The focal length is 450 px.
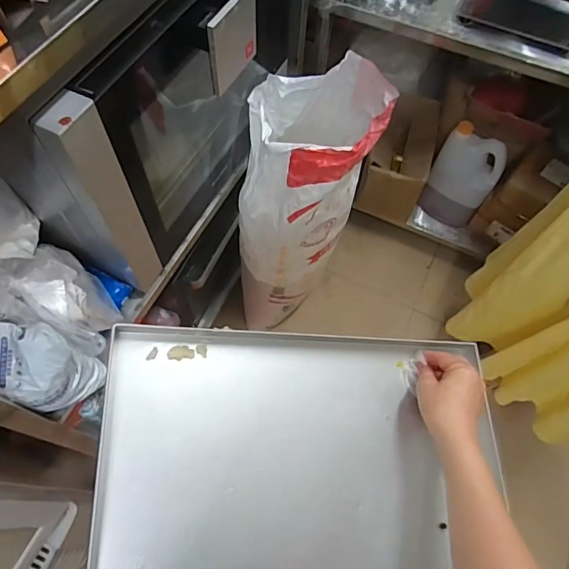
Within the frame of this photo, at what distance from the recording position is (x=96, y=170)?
0.564 meters

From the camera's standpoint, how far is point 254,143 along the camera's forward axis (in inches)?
37.66

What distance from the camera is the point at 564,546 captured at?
1311mm

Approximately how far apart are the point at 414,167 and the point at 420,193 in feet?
0.270

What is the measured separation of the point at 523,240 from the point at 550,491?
2.655ft

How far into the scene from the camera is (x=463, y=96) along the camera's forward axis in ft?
4.386

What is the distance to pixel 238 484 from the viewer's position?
18.38 inches

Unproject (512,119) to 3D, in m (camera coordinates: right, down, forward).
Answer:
(0.634, -0.464, 1.270)

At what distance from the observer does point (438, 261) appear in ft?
5.322

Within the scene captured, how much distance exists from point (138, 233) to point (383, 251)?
103.9 cm

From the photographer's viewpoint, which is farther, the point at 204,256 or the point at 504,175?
the point at 504,175

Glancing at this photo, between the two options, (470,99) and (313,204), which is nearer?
(313,204)

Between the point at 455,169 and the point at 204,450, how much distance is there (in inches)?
47.84

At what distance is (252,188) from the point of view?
0.968 metres

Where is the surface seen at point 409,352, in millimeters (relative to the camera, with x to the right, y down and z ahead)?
(159, 85, 590)

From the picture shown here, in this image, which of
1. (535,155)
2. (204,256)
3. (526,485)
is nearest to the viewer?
(204,256)

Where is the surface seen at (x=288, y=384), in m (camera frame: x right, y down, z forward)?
(0.004, 0.111, 0.516)

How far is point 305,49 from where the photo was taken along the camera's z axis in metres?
1.107

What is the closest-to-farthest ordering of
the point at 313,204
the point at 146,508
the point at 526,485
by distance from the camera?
1. the point at 146,508
2. the point at 313,204
3. the point at 526,485

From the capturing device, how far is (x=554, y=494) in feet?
4.459

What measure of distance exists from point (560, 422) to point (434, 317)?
617 mm

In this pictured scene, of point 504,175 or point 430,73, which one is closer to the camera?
point 504,175

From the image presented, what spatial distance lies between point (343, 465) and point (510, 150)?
1.145 meters
